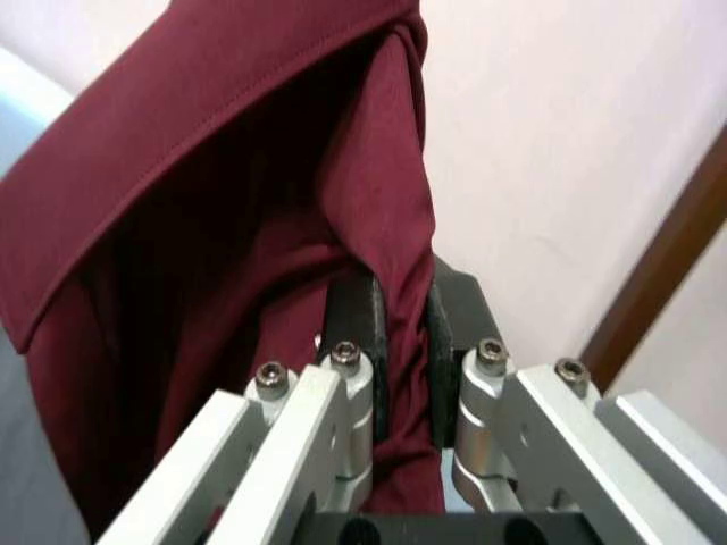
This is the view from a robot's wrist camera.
Prompt: Estimate the distance between the camera and the point at (397, 153).
Response: 121 mm.

